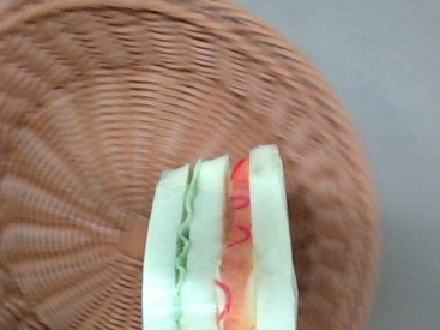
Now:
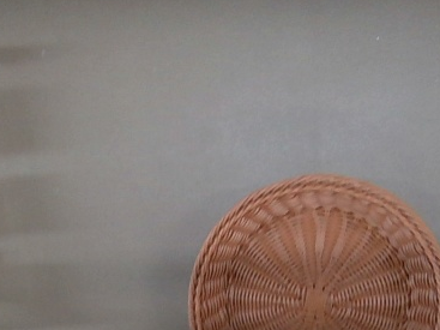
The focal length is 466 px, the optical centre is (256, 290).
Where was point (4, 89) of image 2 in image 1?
out of view
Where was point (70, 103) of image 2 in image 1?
out of view
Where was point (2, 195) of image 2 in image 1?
out of view
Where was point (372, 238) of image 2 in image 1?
hidden
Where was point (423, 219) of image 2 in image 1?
[366, 148]
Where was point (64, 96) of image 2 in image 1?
out of view
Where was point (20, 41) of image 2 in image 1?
out of view
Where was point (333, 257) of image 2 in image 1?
hidden
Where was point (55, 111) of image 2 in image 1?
out of view
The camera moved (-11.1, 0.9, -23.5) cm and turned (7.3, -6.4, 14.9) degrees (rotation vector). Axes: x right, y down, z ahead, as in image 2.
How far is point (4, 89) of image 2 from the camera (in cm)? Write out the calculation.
Match in image 1: out of view, so can't triangulate
Estimated depth: about 55.7 cm
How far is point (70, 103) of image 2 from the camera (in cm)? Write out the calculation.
Match in image 1: out of view, so can't triangulate
Estimated depth: about 55.4 cm
